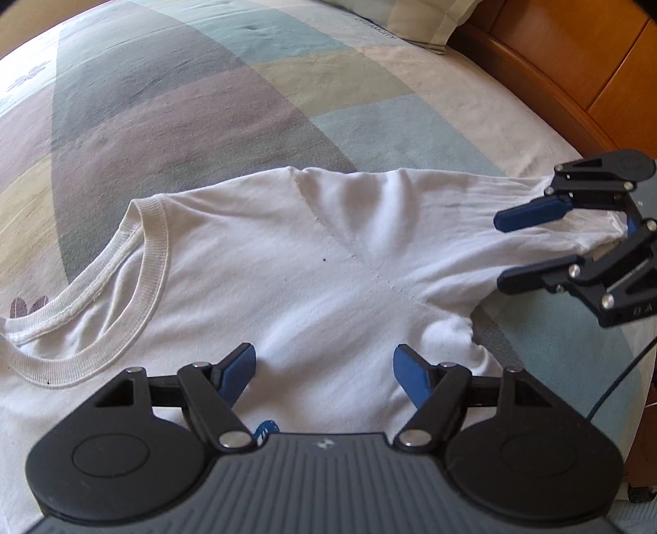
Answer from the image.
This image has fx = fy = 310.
- shallower of the spot at (242, 336) and the white T-shirt at (312, 263): The spot at (242, 336)
- shallower of the spot at (377, 95) and the spot at (141, 465): The spot at (141, 465)
- shallower of the spot at (510, 248) and the spot at (311, 82): The spot at (510, 248)
